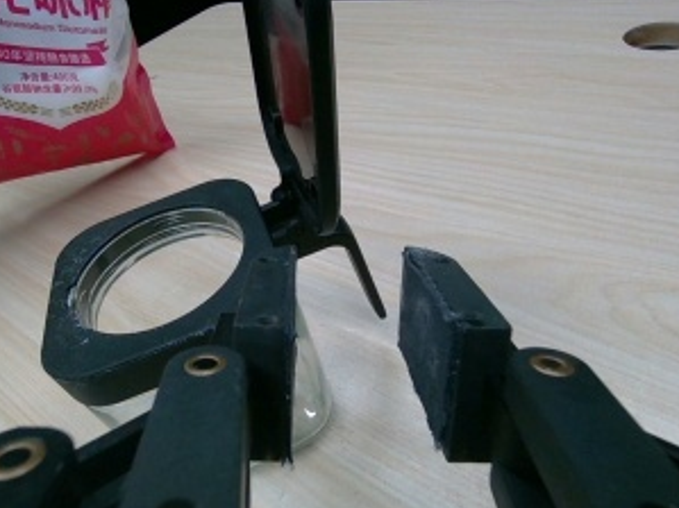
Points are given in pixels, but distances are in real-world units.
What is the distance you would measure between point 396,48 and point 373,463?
1.233ft

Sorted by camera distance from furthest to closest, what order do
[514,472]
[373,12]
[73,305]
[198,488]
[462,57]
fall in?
[373,12], [462,57], [73,305], [514,472], [198,488]

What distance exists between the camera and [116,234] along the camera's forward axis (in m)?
0.170

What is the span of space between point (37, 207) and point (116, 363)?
0.302 metres

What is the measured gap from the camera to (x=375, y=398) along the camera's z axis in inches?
7.76

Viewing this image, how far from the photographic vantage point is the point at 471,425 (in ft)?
0.258

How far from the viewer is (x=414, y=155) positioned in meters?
0.317

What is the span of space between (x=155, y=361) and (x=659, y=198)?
24.6 centimetres

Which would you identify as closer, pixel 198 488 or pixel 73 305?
pixel 198 488

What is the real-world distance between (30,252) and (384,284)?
0.244 meters

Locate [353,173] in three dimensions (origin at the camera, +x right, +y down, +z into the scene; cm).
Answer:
(0.8, -5.1, 31.4)

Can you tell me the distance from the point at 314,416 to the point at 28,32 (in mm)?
263

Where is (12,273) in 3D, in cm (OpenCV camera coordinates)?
(-21.3, 1.3, 30.7)

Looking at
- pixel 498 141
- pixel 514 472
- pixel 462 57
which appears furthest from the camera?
pixel 462 57

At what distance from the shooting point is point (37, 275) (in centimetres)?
30.0

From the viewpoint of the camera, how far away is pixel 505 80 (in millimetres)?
367

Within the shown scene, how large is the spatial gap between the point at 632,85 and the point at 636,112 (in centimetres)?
3.5

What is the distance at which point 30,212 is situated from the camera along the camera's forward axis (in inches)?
14.16

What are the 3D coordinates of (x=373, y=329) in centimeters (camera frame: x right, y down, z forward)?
(1.5, 3.4, 22.2)

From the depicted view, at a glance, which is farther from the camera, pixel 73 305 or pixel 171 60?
pixel 171 60

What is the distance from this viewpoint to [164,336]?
12.9 centimetres

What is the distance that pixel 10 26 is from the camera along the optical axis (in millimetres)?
262

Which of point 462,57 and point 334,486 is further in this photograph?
point 462,57
